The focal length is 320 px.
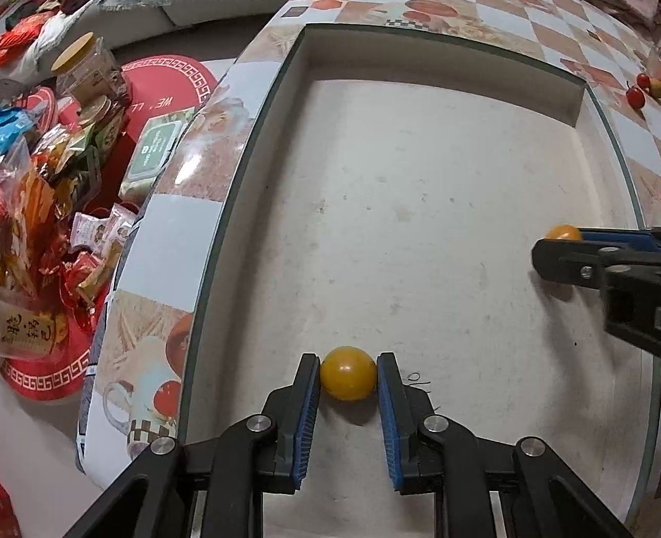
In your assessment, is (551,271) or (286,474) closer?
(286,474)

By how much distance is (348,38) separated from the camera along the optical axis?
0.177m

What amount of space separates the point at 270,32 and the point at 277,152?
0.509ft

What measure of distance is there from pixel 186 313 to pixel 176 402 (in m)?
0.045

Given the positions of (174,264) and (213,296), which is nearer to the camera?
(213,296)

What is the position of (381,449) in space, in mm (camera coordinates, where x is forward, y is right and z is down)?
(116, 20, 75)

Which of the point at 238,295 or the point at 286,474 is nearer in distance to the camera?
the point at 286,474

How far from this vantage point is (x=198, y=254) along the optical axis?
0.159m

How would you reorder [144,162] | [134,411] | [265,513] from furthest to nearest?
[144,162] > [134,411] > [265,513]

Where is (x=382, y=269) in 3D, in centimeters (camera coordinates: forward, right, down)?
(14.2, 2.3, 0.0)

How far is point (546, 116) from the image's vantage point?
0.568 feet

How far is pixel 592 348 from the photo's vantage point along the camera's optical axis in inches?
4.74

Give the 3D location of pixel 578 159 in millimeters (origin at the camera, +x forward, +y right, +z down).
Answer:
(160, 168, -78)

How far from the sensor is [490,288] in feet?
0.442

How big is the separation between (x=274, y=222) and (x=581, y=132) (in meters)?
0.219

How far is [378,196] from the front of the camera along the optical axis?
15.5 centimetres

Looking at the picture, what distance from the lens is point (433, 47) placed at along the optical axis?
17.0cm

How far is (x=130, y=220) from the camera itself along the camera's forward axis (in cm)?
34.5

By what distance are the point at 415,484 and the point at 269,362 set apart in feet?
0.281

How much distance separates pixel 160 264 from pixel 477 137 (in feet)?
0.648

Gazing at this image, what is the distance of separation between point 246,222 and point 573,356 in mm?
175

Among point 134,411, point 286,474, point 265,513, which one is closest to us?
point 286,474

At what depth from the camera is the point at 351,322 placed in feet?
0.443
